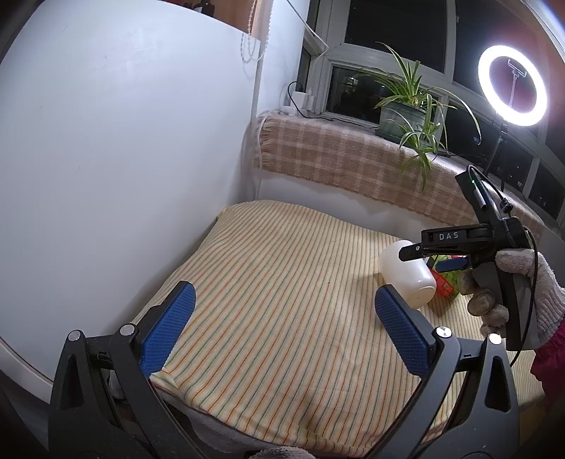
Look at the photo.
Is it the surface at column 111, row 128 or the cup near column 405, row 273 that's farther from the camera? cup near column 405, row 273
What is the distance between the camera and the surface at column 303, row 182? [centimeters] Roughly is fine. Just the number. 52
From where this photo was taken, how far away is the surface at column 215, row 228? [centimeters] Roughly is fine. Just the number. 42
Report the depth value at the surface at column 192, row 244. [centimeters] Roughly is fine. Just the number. 41
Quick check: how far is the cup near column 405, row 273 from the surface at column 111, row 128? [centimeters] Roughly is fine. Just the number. 42
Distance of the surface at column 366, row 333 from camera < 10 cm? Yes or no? No.
